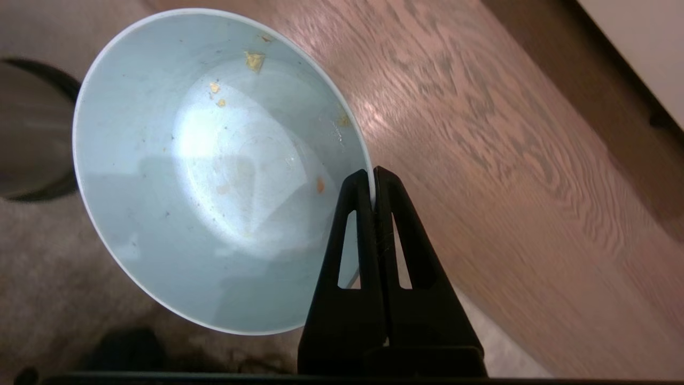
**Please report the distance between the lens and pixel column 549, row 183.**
About 72.1 cm.

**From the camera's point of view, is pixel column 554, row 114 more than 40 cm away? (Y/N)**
Y.

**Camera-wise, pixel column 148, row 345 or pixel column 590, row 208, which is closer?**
Pixel column 148, row 345.

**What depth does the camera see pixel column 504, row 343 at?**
About 77.5 cm.

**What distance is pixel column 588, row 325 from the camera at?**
About 80.1 cm.

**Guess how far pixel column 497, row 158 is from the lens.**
About 69.4 cm.

